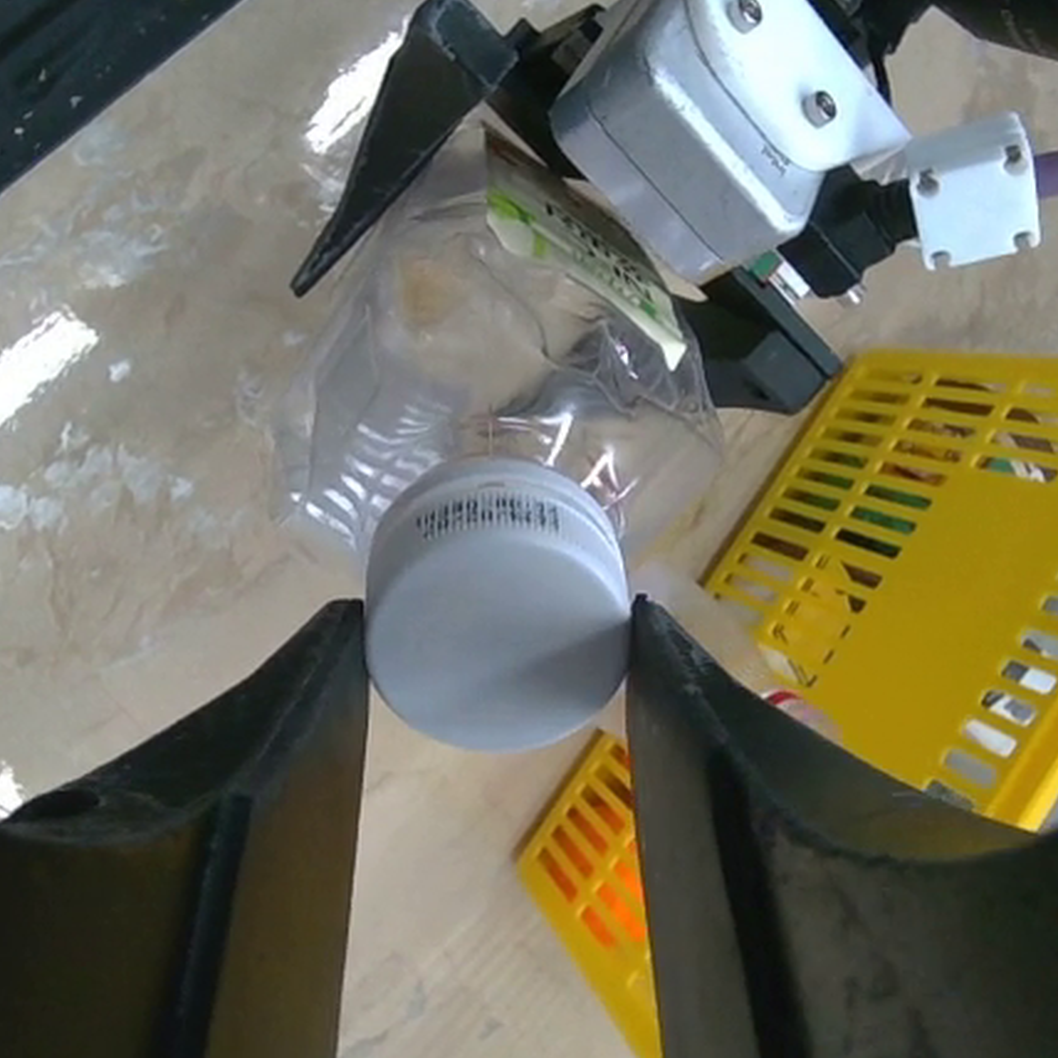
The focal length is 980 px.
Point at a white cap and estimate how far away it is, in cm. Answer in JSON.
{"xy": [495, 564], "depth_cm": 13.2}
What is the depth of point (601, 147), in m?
0.156
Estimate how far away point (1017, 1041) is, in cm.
3.7
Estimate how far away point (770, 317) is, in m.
0.223
